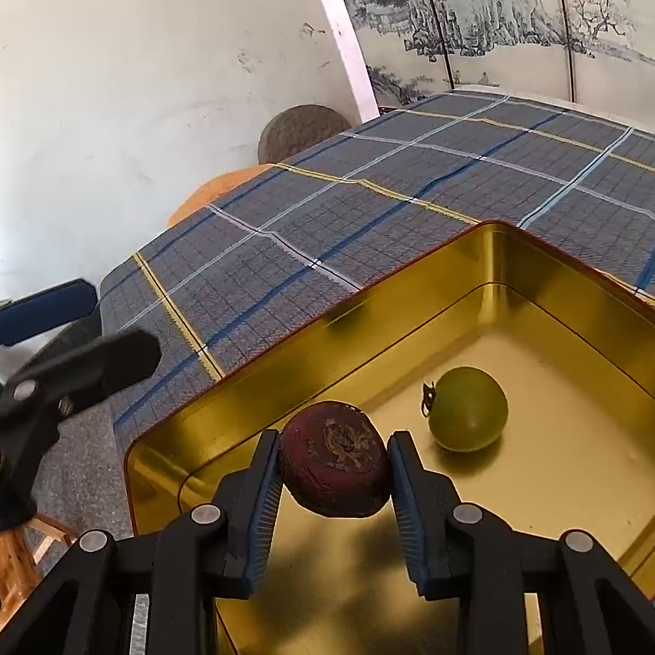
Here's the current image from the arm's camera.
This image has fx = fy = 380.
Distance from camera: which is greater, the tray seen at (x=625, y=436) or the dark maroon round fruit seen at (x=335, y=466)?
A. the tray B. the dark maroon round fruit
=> A. the tray
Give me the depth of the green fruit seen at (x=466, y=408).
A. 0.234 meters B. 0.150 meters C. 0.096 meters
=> B. 0.150 meters
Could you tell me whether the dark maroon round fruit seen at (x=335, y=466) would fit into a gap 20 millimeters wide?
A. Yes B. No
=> B. No
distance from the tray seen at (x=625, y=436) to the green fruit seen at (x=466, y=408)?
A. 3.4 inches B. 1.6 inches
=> A. 3.4 inches
